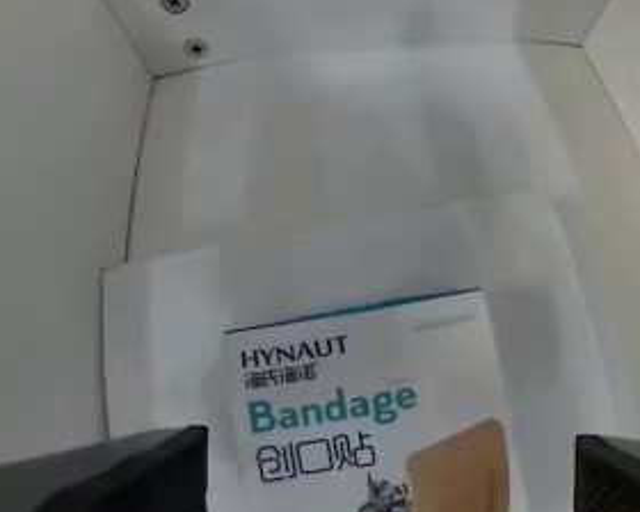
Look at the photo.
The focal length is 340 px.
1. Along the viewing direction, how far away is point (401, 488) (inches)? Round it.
About 4 inches
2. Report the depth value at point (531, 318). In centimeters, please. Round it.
About 11 centimeters
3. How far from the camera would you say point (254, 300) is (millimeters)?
About 137 millimeters
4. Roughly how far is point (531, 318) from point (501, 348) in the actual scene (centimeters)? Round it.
About 2 centimeters
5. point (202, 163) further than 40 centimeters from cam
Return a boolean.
False
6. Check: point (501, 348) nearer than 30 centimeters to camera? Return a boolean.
True
